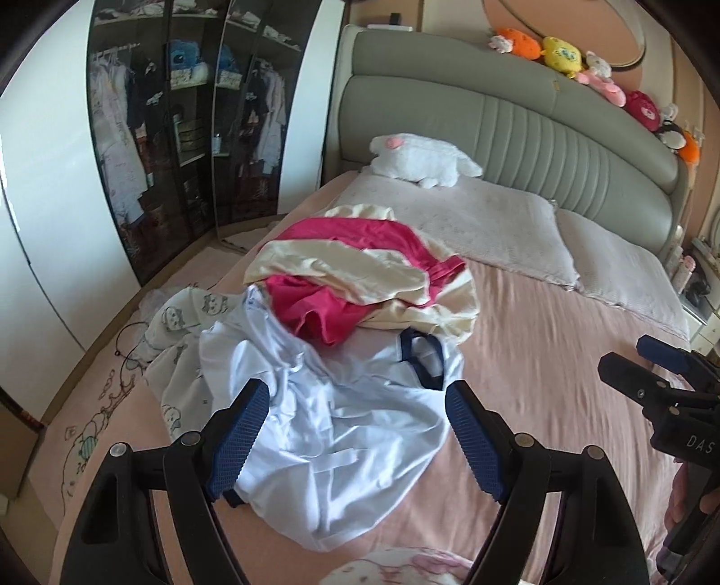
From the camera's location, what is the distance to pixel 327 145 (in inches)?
34.20

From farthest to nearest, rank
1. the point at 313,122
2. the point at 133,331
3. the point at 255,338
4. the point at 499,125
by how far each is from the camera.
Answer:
1. the point at 313,122
2. the point at 133,331
3. the point at 499,125
4. the point at 255,338

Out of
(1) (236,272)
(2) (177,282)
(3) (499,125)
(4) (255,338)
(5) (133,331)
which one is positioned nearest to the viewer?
(4) (255,338)

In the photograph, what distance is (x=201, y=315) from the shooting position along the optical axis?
0.35 m

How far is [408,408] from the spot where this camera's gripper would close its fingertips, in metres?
0.17

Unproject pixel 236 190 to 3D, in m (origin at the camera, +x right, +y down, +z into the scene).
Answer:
(-0.675, -0.651, 1.354)

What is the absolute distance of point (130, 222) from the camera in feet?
2.69

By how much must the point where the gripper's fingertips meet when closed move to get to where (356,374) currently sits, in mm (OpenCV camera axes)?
(0, 39, 164)

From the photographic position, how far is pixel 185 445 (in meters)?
0.07

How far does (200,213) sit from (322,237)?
1102 mm

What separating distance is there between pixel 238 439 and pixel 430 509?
0.27m

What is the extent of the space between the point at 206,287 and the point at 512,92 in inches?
56.19

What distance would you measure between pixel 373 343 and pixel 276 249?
0.23m

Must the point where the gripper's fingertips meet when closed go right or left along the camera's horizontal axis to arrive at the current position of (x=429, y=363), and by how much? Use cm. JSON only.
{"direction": "right", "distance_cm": 7.6}

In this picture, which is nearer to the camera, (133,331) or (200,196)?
(133,331)

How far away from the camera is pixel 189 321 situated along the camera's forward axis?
352 mm

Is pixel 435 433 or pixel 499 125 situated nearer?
pixel 435 433

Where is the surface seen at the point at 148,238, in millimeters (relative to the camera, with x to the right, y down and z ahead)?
(-934, -305, 952)

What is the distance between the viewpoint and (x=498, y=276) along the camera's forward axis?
0.56 metres

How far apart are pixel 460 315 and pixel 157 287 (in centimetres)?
126.2

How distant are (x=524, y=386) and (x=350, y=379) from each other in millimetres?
282

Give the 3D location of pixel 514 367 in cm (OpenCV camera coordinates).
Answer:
(25.5, 9.9, 39.0)

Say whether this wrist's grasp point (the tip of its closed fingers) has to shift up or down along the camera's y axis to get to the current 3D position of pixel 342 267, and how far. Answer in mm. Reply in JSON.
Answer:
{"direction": "up", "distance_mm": 91}

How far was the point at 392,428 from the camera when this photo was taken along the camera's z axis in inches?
10.82

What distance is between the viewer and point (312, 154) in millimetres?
1525

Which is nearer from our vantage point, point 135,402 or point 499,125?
point 135,402

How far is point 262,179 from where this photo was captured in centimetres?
149.1
